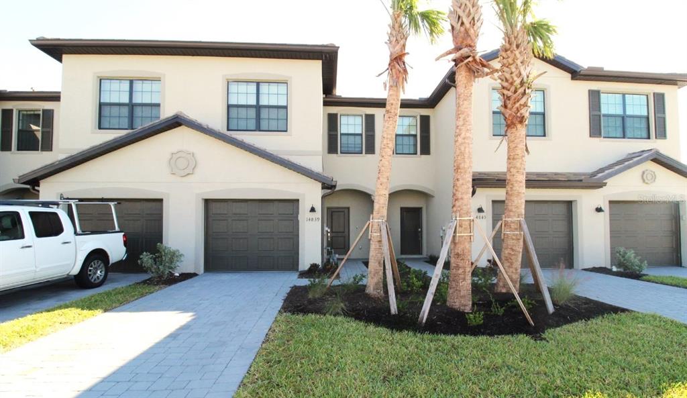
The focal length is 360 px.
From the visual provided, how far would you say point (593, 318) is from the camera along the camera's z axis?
6.09 m

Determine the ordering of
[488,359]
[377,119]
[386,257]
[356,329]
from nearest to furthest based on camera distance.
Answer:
1. [488,359]
2. [356,329]
3. [386,257]
4. [377,119]

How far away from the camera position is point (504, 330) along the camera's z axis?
17.8 feet

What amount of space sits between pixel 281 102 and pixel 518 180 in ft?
27.8

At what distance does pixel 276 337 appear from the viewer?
5.27m

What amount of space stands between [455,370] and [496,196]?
9214mm

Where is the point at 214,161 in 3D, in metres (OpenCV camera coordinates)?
(-4.07, -1.18, 11.30)

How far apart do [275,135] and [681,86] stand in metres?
15.5

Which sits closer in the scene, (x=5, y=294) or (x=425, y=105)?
(x=5, y=294)

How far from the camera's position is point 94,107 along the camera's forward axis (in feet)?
40.2

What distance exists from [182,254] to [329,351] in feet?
24.8

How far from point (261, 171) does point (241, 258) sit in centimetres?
284

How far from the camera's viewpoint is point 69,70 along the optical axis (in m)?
12.2

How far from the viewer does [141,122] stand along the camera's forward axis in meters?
12.4

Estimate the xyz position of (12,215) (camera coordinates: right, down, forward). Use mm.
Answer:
(-6494, 316, 7035)

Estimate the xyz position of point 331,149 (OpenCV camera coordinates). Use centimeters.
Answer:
(-51, -205, 1480)

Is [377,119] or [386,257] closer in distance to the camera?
[386,257]

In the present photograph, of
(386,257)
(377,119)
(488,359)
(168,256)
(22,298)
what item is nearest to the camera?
(488,359)

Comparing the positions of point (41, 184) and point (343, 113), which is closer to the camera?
point (41, 184)

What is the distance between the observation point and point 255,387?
379cm

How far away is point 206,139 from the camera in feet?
37.0

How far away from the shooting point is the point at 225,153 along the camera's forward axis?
446 inches

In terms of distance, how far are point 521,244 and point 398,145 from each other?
8.67 m
